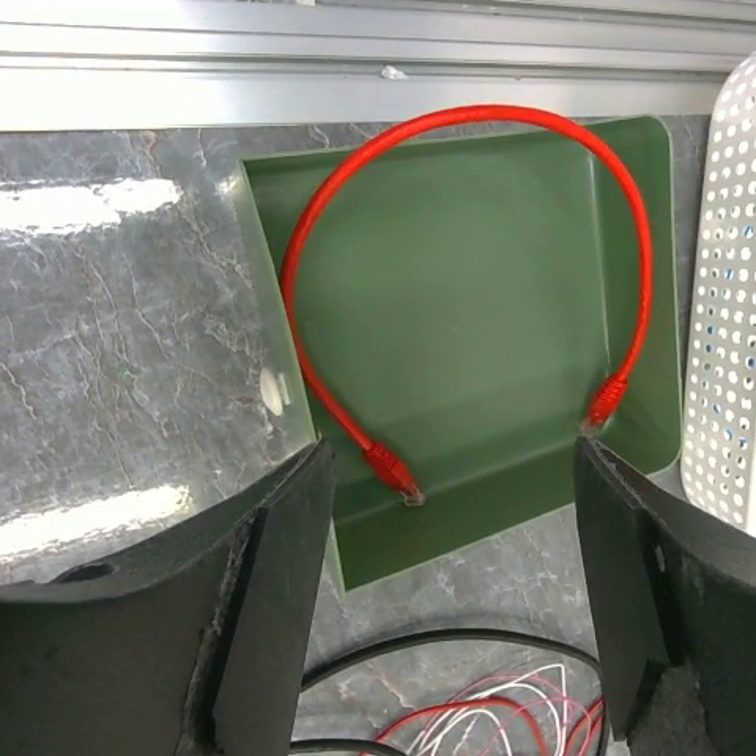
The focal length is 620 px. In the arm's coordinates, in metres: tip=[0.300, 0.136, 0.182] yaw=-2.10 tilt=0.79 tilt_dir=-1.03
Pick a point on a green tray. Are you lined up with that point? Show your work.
Green tray: pixel (474, 284)
Where the gripper would land, going straight down: (305, 354)
Error right in the image ≈ 0.091 m
Error up in the image ≈ 0.031 m
Image right, in the arm's axes = (cos(yaw), sin(yaw)) = (cos(-2.10), sin(-2.10)) = (-0.505, -0.863)
Image up, in the arm's axes = (-sin(yaw), cos(yaw)) = (0.863, -0.505)
Move = error right × image right + error up × image up = 0.091 × (-0.505, -0.863) + 0.031 × (0.863, -0.505) = (-0.019, -0.094) m
Target = tip + move = (0.300, 0.136) + (-0.019, -0.094) = (0.281, 0.042) m
Distance to move = √((-0.019)² + (-0.094)²) = 0.096 m
Lined up (within 0.02 m)? 0.096 ≥ 0.02, so no
